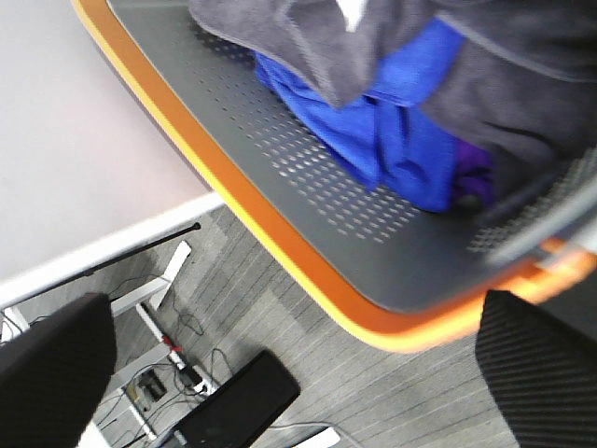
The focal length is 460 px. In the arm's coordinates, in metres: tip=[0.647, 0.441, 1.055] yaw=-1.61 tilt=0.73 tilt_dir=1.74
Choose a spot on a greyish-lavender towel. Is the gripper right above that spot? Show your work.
Greyish-lavender towel: pixel (522, 85)
Going straight down, the gripper lands at: (564, 111)
Gap right in the image ≈ -0.027 m
Gap up in the image ≈ 0.013 m
Image right, in the arm's axes = (cos(yaw), sin(yaw)) = (cos(-1.61), sin(-1.61)) = (-0.039, -0.999)
Image up, in the arm's axes = (-sin(yaw), cos(yaw)) = (0.999, -0.039)
Move = gap right · image right + gap up · image up = -0.027 · (-0.039, -0.999) + 0.013 · (0.999, -0.039) = (0.014, 0.026) m
Target = tip + move = (0.647, 0.441) + (0.014, 0.026) = (0.661, 0.467) m
Length of the move = √(0.014² + 0.026²) = 0.030 m
Lined up (within 0.02 m)? 0.030 ≥ 0.02, so no
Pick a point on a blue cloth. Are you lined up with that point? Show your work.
Blue cloth: pixel (391, 132)
Going straight down, the gripper lands at: (564, 111)
Gap right in the image ≈ -0.115 m
Gap up in the image ≈ -0.040 m
Image right, in the arm's axes = (cos(yaw), sin(yaw)) = (cos(-1.61), sin(-1.61)) = (-0.039, -0.999)
Image up, in the arm's axes = (-sin(yaw), cos(yaw)) = (0.999, -0.039)
Move = gap right · image right + gap up · image up = -0.115 · (-0.039, -0.999) + (-0.040) · (0.999, -0.039) = (-0.035, 0.116) m
Target = tip + move = (0.647, 0.441) + (-0.035, 0.116) = (0.612, 0.557) m
Length of the move = √((-0.035)² + 0.116²) = 0.121 m
Lined up (within 0.02 m)? 0.121 ≥ 0.02, so no
